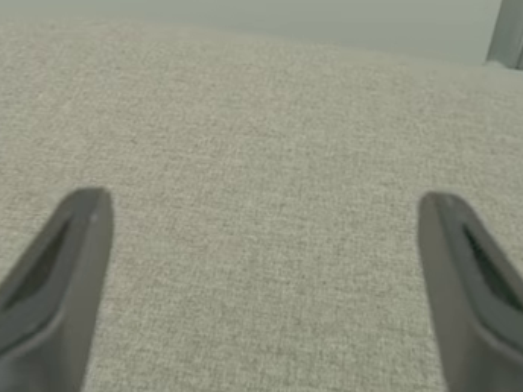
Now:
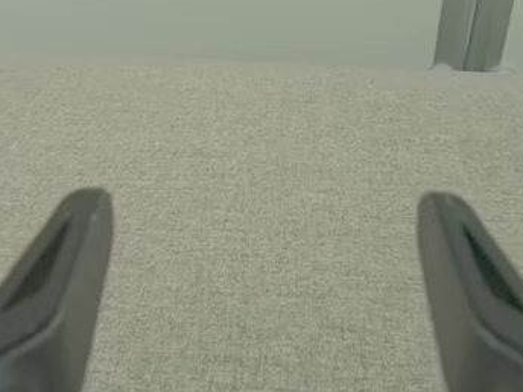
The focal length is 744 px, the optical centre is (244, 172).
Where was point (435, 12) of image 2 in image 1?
[495, 8]
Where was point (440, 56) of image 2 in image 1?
[493, 53]
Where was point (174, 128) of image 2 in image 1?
[231, 103]
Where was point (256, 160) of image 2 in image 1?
[315, 144]
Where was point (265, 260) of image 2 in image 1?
[322, 251]
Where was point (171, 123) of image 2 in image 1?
[227, 98]
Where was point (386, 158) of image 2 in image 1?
[451, 156]
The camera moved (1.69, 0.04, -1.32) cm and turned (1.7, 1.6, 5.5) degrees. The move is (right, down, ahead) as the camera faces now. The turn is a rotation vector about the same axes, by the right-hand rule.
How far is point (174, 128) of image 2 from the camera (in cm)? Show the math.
Match in image 1: (231, 103)
Lens distortion: small
Without the rotation = (231, 103) rotated by (-1.7, -1.6, -5.5) degrees = (205, 128)
Parallax in x = 205 − 174 = 31 px
Pixels from centre = 205 − 244 = -39 px
Depth = (focal length × move right − pixels from centre × move ahead) ÷ parallax = (744 × 1.69 − (-39) × (-1.32)) ÷ 31 = (1257.36 − 51.48) ÷ 31 = 1205.88 ÷ 31 = 38.9 cm
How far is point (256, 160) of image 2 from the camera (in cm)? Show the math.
Match in image 1: (315, 144)
Lens distortion: small
Without the rotation = (315, 144) rotated by (-1.7, -1.6, -5.5) degrees = (292, 160)
Parallax in x = 292 − 256 = 36 px
Pixels from centre = 292 − 244 = 48 px
Depth = (focal length × move right − pixels from centre × move ahead) ÷ parallax = (744 × 1.69 − 48 × (-1.32)) ÷ 36 = (1257.36 − (-63.36)) ÷ 36 = 1320.72 ÷ 36 = 36.7 cm
